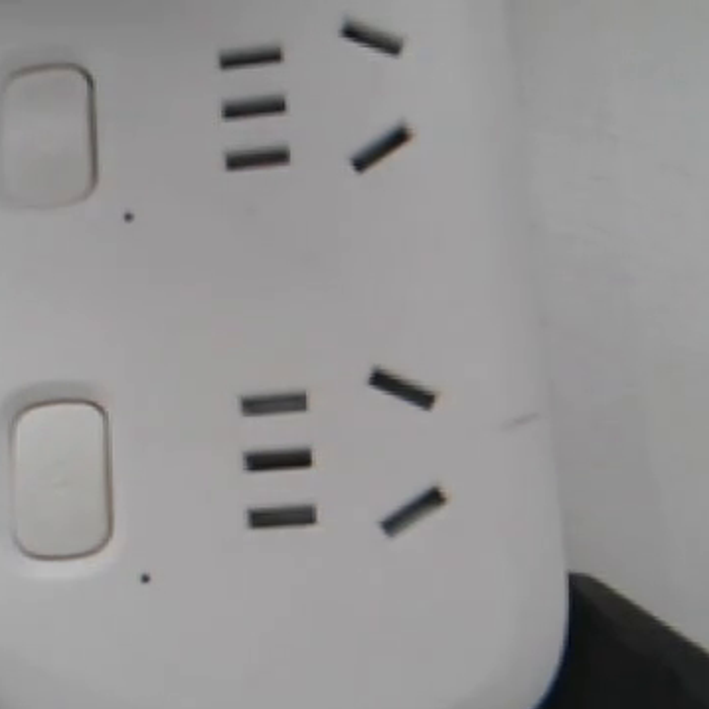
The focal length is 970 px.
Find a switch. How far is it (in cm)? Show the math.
Position in the image: (60, 439)
Edges: (63, 403), (63, 557)
Size in the image = 557 - 403 = 154 px
Real size ~ 1.7 cm
Distance = focal length * real size / size in the image = 970 * 1.7 / 154 = 10.7 cm
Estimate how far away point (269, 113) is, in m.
0.111
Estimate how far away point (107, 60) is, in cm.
11.3
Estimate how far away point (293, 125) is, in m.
0.109
